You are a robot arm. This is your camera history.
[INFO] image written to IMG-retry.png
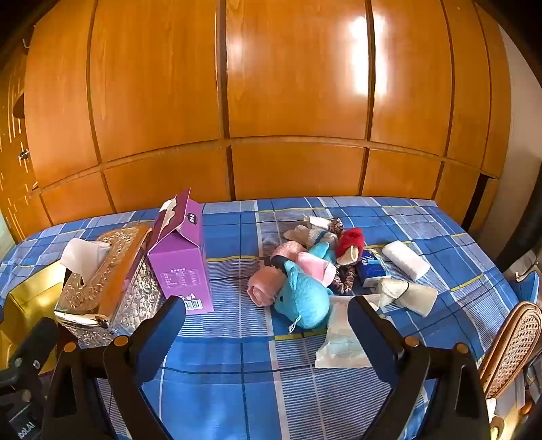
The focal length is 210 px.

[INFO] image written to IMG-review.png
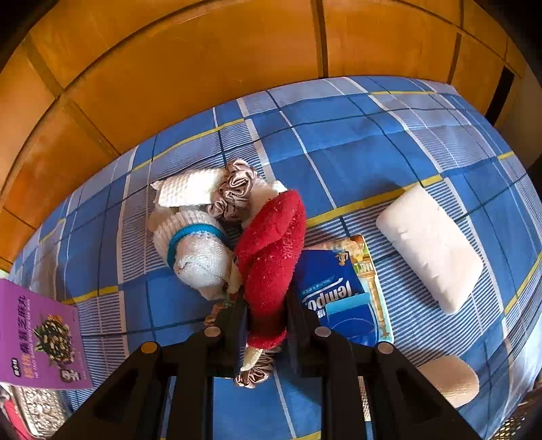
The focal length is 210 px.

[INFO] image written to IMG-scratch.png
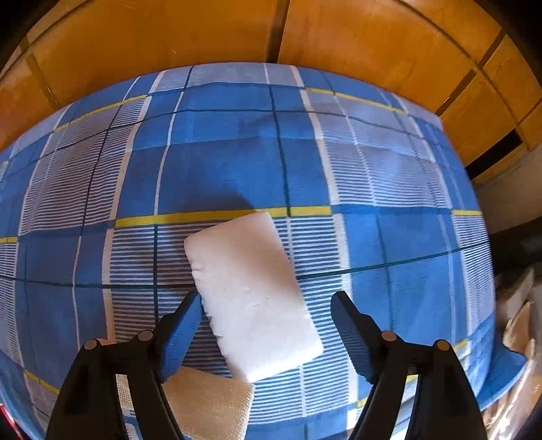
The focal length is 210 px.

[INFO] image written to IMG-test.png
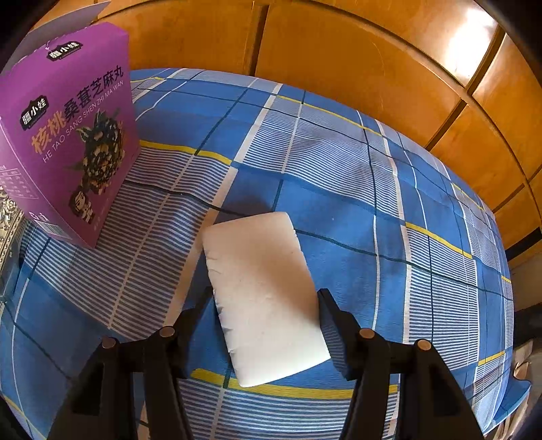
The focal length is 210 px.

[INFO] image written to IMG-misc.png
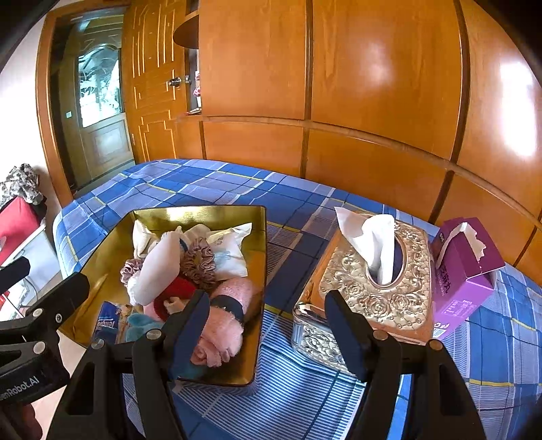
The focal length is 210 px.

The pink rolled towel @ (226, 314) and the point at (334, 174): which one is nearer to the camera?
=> The pink rolled towel @ (226, 314).
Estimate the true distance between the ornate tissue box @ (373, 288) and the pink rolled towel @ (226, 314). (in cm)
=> Roughly 12.1 centimeters.
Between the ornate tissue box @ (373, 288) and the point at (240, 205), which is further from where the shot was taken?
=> The point at (240, 205).
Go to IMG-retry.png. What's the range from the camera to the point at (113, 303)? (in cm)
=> Roughly 15.8 centimeters.
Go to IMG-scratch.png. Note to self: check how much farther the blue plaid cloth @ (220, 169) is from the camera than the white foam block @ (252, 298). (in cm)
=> Roughly 7.6 centimeters.
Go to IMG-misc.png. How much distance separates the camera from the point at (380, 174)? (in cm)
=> Roughly 43.9 centimeters.
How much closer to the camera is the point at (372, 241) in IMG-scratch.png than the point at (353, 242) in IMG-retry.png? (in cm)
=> 12.0 centimeters.
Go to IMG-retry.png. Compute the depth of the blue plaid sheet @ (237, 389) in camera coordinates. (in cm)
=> Roughly 17.9 centimeters.
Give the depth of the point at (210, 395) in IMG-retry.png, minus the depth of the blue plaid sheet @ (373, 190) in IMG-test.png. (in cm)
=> -5.6 centimeters.
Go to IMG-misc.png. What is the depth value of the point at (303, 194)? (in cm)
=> Roughly 47.1 centimeters.
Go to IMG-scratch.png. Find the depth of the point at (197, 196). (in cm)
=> Roughly 17.6 centimeters.
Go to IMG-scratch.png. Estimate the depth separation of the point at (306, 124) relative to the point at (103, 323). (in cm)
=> Roughly 8.8 centimeters.
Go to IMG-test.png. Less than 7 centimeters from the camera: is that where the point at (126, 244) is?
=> No.
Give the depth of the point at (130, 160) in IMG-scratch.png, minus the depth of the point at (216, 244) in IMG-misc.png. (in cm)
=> -9.8 centimeters.
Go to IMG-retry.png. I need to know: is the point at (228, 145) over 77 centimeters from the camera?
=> No.
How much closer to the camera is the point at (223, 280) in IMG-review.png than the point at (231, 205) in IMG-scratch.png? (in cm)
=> 4.9 centimeters.
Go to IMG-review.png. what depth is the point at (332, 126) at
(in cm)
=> Roughly 19.4 centimeters.
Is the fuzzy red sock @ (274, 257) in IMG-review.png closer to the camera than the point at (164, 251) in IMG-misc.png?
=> Yes.
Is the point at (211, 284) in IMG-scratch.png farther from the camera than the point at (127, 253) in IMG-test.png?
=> No.
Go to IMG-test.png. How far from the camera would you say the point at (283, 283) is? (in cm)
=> Roughly 11.8 centimeters.
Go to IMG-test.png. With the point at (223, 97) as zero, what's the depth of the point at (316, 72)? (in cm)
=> Roughly 6.5 centimeters.
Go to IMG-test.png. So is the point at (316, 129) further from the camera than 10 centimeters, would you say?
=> Yes.
